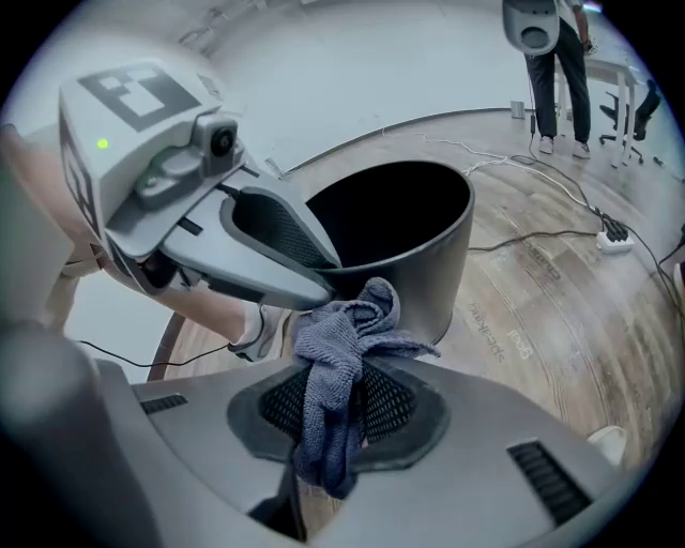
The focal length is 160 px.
Is the surface at <208, 201> in front of the surface at <486, 226>, as seen from the camera? Reply YES or NO.
YES
depth of the surface at <259, 409>
Report lengths in mm. Tell me briefly.
Estimated at 43 mm.
How far away from the viewer does the surface at <272, 353> sit? Report lengths in mm. Answer in a sentence.
It's 344 mm away.
Say the depth of the surface at <254, 375>. Report lengths in mm. Tell me briefly.
Looks like 63 mm.
Guess how far the surface at <300, 412> is from the lens. Report lengths in mm. Answer in a sentence.
It's 73 mm away.
What's the distance between the surface at <202, 178> and the surface at <254, 375>? Report lengths in mm. Tell me briefly.
Best guess: 110 mm.
How much distance separates the camera from the surface at <202, 178>? Report lengths in mm. Answer in a sentence.
The depth is 69 mm.
Give the 3D distance separating the surface at <486, 226> and the surface at <259, 409>. Report lengths in mm. Tell me briefly.
Somewhere around 567 mm.
